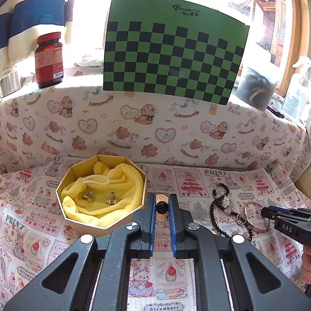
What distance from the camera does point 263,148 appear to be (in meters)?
0.283

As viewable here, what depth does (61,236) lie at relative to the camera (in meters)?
0.146

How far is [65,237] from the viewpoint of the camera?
146 mm

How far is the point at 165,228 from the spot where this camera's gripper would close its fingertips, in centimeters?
8.2

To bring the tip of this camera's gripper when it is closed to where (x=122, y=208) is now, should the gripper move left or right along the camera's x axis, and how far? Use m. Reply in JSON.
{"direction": "left", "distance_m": 0.046}

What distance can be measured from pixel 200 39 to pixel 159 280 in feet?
0.936

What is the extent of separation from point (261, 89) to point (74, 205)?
0.369 meters

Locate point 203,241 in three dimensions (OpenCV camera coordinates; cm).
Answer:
(2.4, 4.4, 6.3)

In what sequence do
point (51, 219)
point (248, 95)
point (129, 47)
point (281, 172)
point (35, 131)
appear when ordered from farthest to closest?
point (281, 172), point (248, 95), point (35, 131), point (51, 219), point (129, 47)

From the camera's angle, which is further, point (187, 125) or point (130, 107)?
point (187, 125)

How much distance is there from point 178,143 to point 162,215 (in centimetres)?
17.2

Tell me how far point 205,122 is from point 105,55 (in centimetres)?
18.5

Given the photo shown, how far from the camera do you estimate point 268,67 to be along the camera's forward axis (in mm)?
182

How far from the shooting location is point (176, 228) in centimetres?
7.5

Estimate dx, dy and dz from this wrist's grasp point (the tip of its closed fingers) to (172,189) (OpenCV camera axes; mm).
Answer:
(25, 18, 113)

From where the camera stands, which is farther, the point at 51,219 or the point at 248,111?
the point at 248,111

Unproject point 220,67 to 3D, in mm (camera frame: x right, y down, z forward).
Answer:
(83, -115, 153)

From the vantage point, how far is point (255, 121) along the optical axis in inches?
9.22

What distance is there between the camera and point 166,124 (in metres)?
0.239

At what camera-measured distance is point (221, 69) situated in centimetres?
15.4

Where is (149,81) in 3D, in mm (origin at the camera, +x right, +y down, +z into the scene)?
(-8, -93, 167)

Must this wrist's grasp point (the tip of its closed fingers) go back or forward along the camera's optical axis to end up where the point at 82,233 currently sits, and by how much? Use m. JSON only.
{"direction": "forward", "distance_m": 0.018}

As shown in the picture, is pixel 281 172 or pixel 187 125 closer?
pixel 187 125

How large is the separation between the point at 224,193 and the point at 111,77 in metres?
0.259

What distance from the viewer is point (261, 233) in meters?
0.174

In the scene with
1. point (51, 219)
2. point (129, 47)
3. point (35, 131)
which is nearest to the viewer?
point (129, 47)

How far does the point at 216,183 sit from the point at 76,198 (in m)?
0.244
